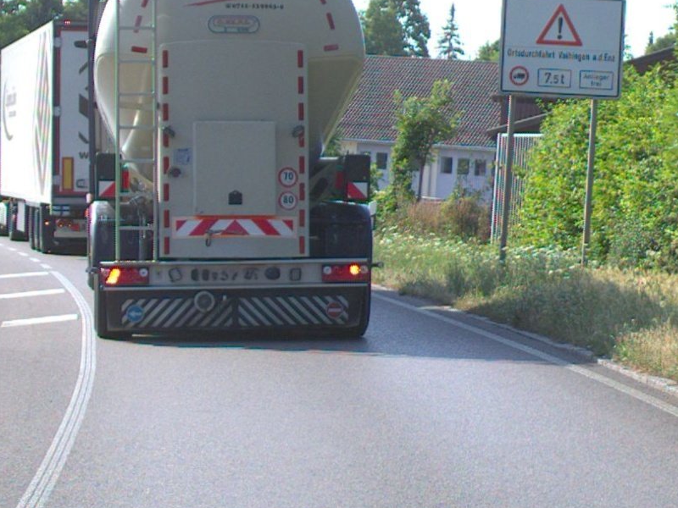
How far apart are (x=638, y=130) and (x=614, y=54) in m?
5.56

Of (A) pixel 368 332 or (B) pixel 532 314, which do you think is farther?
(B) pixel 532 314

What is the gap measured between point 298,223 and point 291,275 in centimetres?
47

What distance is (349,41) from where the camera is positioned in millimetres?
26191

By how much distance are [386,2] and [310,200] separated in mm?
2049

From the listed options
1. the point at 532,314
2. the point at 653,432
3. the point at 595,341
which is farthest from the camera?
the point at 532,314

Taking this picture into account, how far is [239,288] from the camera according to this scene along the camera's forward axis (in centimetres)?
2578

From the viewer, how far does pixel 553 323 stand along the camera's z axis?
27891 millimetres

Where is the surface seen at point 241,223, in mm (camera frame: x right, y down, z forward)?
(-861, -275, 25797)

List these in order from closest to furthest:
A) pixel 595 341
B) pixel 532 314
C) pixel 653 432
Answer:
1. pixel 653 432
2. pixel 595 341
3. pixel 532 314

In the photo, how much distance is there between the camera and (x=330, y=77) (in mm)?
26056

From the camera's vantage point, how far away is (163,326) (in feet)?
84.7

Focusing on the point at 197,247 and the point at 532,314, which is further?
the point at 532,314

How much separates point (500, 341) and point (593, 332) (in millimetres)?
852

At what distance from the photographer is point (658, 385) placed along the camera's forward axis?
68.0ft

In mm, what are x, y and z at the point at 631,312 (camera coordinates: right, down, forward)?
(2521, 502, 24910)

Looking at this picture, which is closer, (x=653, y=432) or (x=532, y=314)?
(x=653, y=432)

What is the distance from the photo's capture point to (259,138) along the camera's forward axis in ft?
84.7

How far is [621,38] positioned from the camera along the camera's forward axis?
35.2m

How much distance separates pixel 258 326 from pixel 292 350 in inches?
46.7

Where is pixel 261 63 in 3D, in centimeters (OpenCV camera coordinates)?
(-70, -170, 2597)

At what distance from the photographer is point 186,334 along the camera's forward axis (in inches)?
1062

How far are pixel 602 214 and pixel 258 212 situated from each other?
16937 millimetres
